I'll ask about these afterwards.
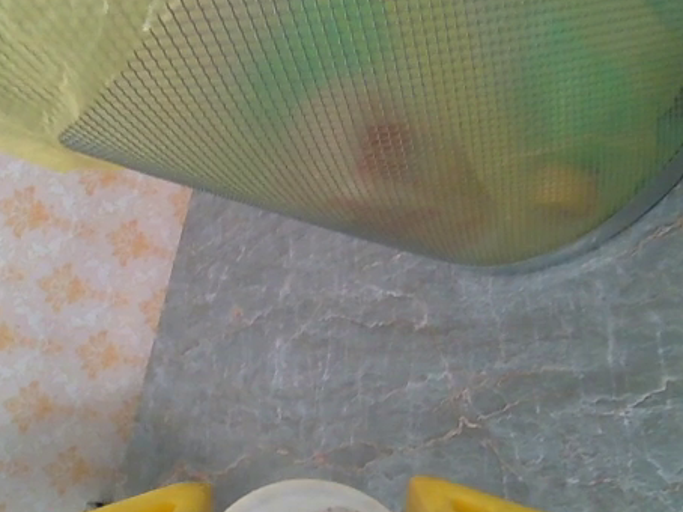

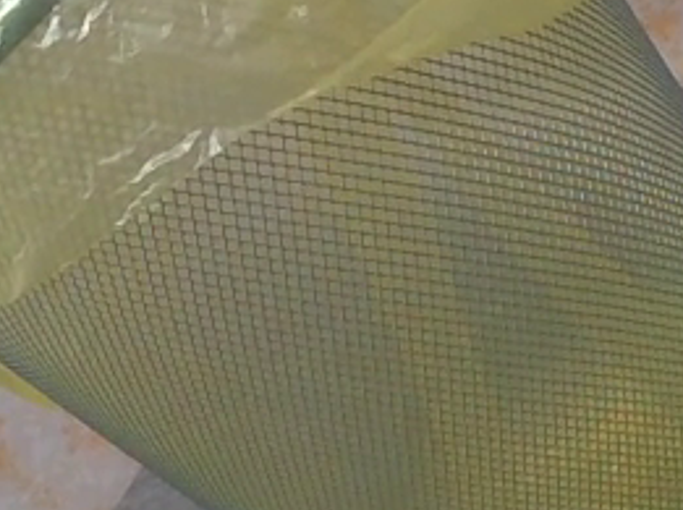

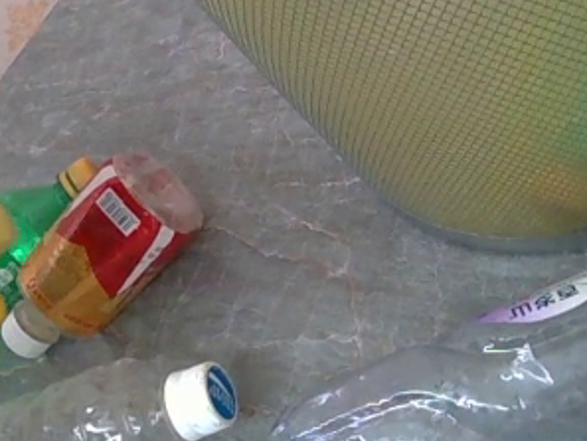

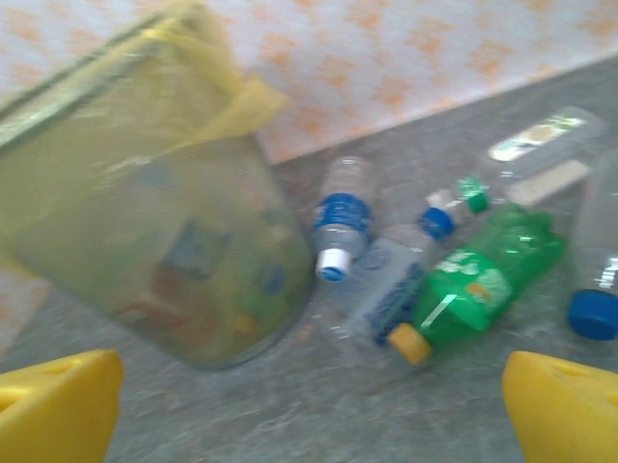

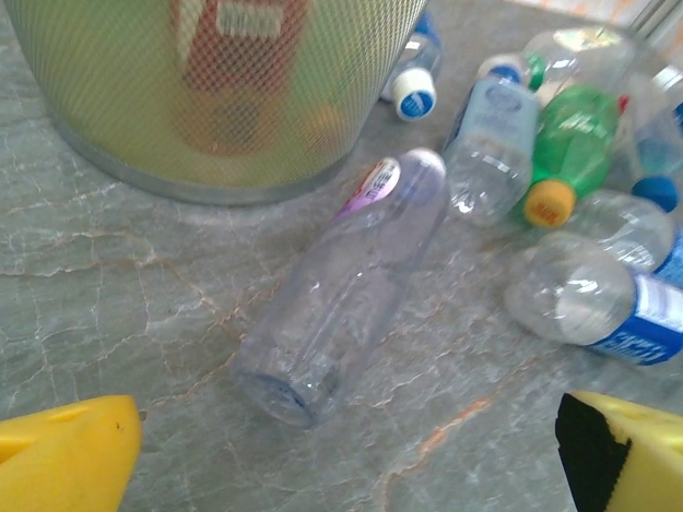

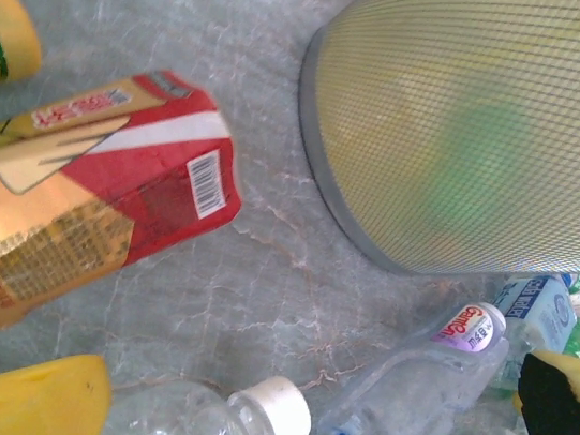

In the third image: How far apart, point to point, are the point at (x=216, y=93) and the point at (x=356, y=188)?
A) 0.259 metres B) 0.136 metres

B

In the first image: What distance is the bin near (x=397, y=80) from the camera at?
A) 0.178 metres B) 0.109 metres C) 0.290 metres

A

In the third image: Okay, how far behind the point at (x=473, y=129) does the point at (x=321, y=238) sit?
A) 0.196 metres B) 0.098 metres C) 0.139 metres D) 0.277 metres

C

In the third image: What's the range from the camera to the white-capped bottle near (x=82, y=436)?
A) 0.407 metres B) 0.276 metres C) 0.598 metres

A

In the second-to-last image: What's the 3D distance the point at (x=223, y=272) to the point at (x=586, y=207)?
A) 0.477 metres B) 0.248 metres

B

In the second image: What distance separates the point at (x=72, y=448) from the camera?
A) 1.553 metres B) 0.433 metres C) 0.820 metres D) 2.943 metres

C

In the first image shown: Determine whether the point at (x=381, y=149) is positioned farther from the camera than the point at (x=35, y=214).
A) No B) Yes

A

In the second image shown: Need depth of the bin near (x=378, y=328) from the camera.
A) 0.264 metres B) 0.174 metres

A

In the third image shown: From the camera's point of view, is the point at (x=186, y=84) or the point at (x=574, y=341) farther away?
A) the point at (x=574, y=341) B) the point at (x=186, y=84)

B

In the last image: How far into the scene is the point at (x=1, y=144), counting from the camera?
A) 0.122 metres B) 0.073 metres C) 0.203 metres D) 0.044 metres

A

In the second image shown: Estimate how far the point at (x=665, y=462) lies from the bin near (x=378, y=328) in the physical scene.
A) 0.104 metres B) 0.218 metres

A

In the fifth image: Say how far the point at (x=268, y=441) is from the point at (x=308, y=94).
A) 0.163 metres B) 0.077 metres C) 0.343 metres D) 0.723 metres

A

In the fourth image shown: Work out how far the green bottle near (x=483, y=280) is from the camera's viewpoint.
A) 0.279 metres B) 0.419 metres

A

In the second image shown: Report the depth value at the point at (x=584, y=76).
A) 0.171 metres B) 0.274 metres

B

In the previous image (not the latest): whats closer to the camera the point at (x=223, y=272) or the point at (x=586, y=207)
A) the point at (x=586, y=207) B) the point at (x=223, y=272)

B

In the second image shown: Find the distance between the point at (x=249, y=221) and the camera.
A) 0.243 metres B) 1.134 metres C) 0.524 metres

A

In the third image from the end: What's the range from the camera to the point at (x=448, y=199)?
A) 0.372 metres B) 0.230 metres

A

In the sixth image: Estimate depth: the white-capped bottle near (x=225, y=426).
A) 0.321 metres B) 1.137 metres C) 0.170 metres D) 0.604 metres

C

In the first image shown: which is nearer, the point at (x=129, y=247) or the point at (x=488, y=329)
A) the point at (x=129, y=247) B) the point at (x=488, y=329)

B

